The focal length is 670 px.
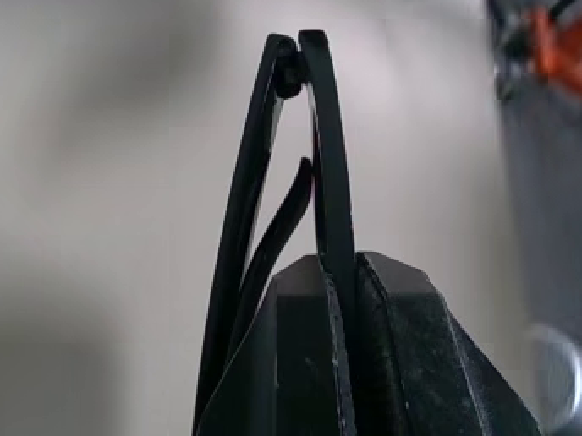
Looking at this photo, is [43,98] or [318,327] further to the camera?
[43,98]

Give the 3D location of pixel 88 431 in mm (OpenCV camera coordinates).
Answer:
(-45, 48, 148)

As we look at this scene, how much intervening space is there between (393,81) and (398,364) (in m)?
0.231

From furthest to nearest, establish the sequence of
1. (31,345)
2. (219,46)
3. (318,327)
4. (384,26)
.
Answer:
(384,26)
(219,46)
(31,345)
(318,327)

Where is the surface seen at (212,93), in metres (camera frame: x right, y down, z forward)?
(-0.026, -0.041, 0.222)

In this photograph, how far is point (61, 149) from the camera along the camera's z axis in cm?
18.0

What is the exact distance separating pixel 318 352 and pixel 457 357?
0.015 m

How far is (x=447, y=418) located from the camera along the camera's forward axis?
0.209ft

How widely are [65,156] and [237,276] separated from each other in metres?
0.090

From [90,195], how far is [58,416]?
0.059 metres

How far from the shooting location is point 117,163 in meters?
0.187

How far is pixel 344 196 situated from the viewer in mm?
94

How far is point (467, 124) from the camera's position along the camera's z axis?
0.303 m

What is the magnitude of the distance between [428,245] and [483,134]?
3.38 inches

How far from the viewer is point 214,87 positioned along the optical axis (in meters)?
0.224

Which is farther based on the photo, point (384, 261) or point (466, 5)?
point (466, 5)

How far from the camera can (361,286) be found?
0.085 metres

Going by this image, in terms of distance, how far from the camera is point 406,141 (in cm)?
27.0

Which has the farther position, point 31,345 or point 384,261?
point 31,345

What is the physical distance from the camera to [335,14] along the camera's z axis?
28.7cm

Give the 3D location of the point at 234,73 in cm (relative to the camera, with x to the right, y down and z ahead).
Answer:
(-2.0, -5.0, 23.3)

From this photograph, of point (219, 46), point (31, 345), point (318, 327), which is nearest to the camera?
point (318, 327)
